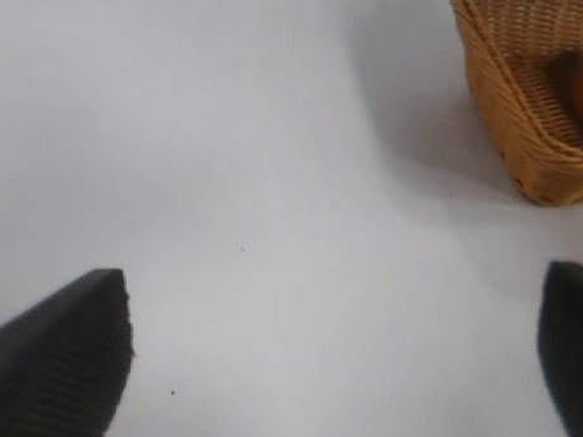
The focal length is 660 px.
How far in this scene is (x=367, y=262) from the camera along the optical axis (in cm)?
41.4

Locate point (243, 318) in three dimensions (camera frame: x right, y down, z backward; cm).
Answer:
(-2.7, 5.8, -39.0)

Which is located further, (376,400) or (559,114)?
(559,114)

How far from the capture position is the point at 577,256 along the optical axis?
421 mm

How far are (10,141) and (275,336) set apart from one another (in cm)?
22.9

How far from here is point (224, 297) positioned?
39.8cm

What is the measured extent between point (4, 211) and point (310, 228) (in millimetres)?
190

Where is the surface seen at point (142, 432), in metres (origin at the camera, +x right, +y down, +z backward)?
(-0.075, 0.108, -0.353)

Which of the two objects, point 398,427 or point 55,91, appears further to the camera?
point 55,91

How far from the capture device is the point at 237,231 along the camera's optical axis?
1.393ft

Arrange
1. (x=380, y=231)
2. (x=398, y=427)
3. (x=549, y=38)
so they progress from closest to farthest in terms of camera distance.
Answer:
(x=398, y=427) → (x=380, y=231) → (x=549, y=38)

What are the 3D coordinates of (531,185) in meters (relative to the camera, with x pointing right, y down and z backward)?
(0.154, -0.021, -0.416)

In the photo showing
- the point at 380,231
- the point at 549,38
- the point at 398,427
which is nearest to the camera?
the point at 398,427

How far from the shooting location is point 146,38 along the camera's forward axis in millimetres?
528

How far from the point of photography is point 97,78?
1.642ft

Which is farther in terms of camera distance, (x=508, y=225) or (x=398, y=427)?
(x=508, y=225)

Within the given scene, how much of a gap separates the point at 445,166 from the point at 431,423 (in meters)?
0.182

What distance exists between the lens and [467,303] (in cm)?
39.9

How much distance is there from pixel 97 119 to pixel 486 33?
0.276 m

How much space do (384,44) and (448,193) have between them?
0.159 m

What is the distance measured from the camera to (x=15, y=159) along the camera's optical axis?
0.453m

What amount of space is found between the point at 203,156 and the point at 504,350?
0.762 ft

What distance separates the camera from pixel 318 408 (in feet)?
1.186
